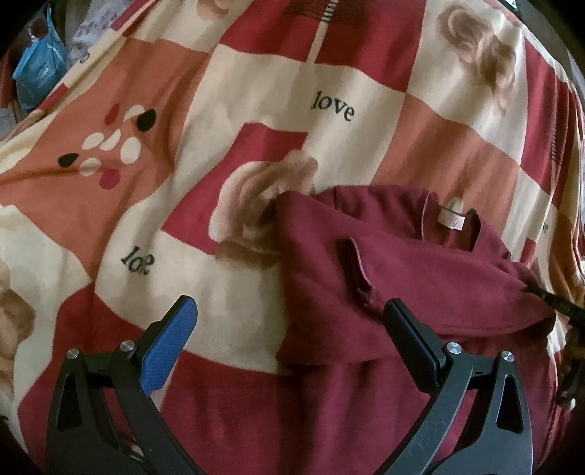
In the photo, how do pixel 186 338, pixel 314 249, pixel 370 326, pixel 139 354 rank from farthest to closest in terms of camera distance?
pixel 314 249
pixel 370 326
pixel 186 338
pixel 139 354

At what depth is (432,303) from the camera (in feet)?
0.514

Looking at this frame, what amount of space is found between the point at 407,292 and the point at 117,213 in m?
0.291

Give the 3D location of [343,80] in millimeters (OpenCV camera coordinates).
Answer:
(59, -173, 197)

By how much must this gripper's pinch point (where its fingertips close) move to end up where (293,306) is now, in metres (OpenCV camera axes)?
(0.003, 0.008, 0.010)

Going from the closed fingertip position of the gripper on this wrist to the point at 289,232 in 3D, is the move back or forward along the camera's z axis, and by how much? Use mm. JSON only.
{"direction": "forward", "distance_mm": 44}

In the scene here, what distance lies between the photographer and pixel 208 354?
126 mm

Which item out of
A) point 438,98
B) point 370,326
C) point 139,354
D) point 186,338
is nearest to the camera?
point 139,354

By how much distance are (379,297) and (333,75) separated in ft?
0.751

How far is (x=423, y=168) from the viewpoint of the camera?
0.227m

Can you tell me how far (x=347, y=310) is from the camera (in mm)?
129

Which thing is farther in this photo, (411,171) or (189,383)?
(411,171)

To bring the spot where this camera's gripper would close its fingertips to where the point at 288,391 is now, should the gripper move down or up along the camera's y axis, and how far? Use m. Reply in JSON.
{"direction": "down", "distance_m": 0.058}

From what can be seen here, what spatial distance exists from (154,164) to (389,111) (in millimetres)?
285

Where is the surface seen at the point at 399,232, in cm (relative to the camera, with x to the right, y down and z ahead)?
(12.1, -0.8, 23.0)

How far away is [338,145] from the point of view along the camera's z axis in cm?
22.0

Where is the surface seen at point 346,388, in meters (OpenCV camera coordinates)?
(0.034, 0.088, 0.110)

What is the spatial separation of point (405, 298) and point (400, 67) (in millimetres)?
254

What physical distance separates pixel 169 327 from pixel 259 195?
0.522 ft

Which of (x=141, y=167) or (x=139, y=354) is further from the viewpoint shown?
(x=141, y=167)

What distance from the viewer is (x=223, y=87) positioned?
0.714ft

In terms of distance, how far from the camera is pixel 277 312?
15.5 cm

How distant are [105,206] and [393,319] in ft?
0.946

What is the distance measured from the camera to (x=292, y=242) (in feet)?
0.551

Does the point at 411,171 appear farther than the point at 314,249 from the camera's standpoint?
Yes

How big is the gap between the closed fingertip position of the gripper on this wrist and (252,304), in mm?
39

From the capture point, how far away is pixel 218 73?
208 mm
